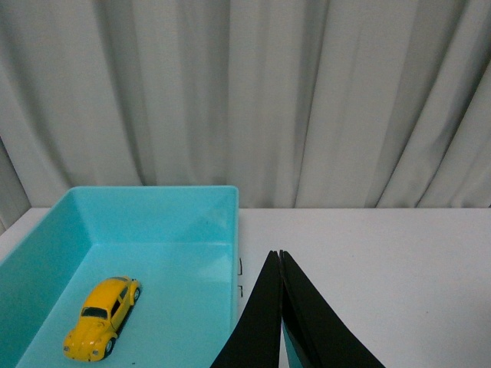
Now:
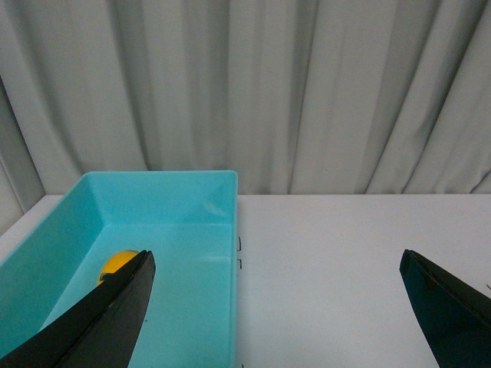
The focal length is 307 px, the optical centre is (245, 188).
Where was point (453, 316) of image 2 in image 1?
on the gripper
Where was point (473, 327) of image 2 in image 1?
on the gripper
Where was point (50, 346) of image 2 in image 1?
on the gripper
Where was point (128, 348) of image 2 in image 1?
on the gripper
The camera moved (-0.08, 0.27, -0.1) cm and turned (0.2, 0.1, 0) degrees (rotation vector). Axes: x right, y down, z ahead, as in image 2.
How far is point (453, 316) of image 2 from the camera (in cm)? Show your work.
In image 1: it moves with the camera, so can't triangulate
Estimated depth ≈ 7.9 cm
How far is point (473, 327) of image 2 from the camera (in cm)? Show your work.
In image 1: it moves with the camera, so can't triangulate
Estimated depth ≈ 7.3 cm
